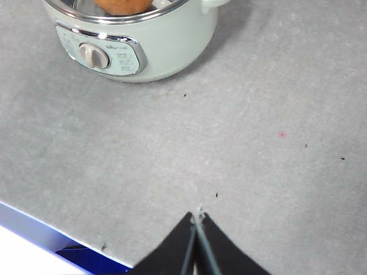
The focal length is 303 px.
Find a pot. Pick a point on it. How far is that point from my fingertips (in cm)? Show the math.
Where the fingertips would meet: at (201, 232), depth ~ 12.3 cm
Pot: at (137, 43), depth ~ 37.7 cm
Ahead = object depth - fingertip depth = 37.7 - 12.3 = 25.4 cm
Right of the fingertips ~ -7.8 cm
Down from the fingertips ~ -17.5 cm
Straight-line distance = sqrt(ahead**2 + right**2 + down**2) = sqrt(25.4**2 + (-7.8)**2 + (-17.5)**2) = 31.8 cm
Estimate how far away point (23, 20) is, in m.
0.525
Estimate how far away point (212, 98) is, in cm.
46.8
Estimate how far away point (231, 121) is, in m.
0.454
